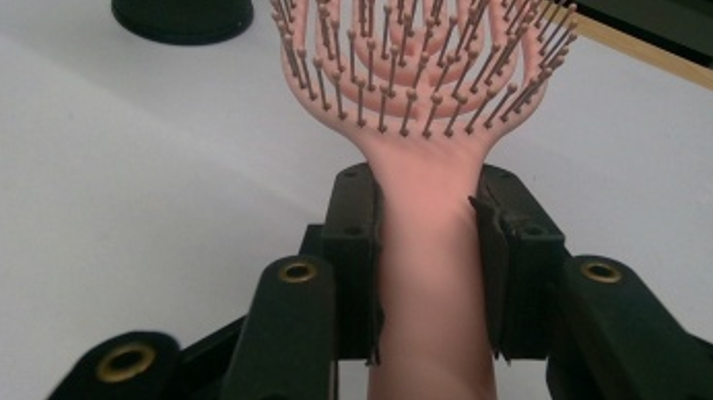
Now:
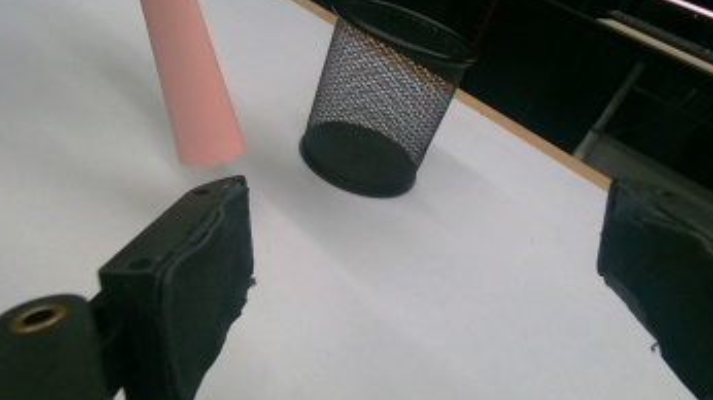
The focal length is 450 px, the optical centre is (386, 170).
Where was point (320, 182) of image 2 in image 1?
[140, 41]
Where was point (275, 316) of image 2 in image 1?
[79, 176]
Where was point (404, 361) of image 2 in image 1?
[222, 189]
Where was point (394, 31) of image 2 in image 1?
out of view
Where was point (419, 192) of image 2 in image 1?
[257, 26]
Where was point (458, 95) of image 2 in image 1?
out of view
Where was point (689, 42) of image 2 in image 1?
out of view
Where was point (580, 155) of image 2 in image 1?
out of view
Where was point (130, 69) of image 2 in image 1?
out of view
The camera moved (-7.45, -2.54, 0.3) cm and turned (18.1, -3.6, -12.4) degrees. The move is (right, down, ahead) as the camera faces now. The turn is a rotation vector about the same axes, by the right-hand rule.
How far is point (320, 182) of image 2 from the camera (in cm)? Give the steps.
Same point in image 1: (140, 41)
Lens distortion: small
With the camera's turn undone = (140, 41) rotated by (-18.1, 3.6, 12.4) degrees = (203, 145)
Disparity in x = 203 − 320 = -117 px
Pixels from centre = 203 − 386 = -183 px
Depth = (focal length × move right − pixels from centre × move ahead) / disparity = (450 × (-7.45) − (-183) × 0.3) / (-117) = (-3352.5 − (-54.9)) / (-117) = -3297.6 / (-117) = 28.2 cm
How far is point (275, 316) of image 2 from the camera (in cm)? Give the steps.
Same point in image 1: (79, 176)
Lens distortion: small
With the camera's turn undone = (79, 176) rotated by (-18.1, 3.6, 12.4) degrees = (100, 255)
Disparity in x = 100 − 275 = -175 px
Pixels from centre = 100 − 386 = -286 px
Depth = (focal length × move right − pixels from centre × move ahead) / disparity = (450 × (-7.45) − (-286) × 0.3) / (-175) = (-3352.5 − (-85.8)) / (-175) = -3266.7 / (-175) = 18.7 cm
